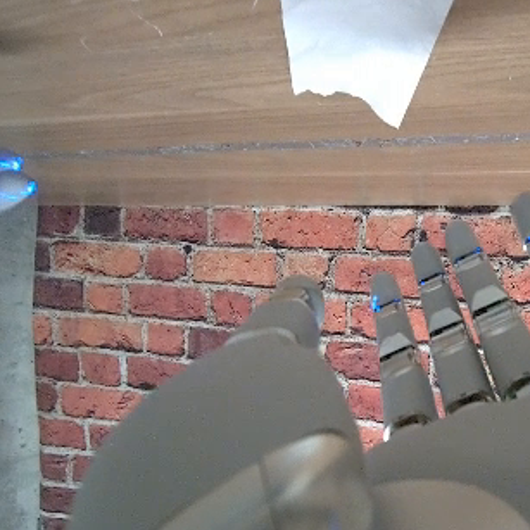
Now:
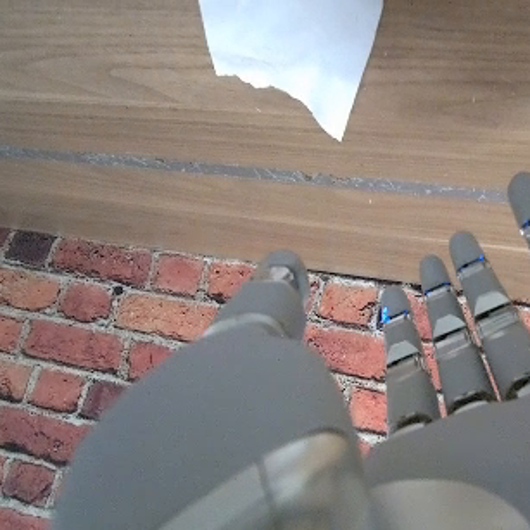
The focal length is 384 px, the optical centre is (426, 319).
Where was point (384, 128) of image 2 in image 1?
[429, 104]
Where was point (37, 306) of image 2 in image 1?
[128, 272]
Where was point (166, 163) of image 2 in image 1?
[231, 146]
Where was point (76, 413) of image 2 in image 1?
[185, 355]
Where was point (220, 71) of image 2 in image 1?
[296, 90]
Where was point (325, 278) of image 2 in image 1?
[366, 212]
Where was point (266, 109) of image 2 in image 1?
[326, 102]
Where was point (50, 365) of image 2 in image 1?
[154, 319]
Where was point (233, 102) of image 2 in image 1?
[298, 101]
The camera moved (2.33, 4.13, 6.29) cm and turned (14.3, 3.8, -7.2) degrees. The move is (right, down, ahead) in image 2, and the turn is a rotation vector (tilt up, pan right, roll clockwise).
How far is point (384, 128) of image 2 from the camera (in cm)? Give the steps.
Match in image 1: (429, 104)
Lens distortion: small, but non-square pixels can throw off triangulation
Depth by eye ≈ 24.5 cm
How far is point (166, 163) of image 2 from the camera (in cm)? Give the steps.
Match in image 1: (231, 146)
Lens distortion: small, but non-square pixels can throw off triangulation
Depth by eye ≈ 34.0 cm
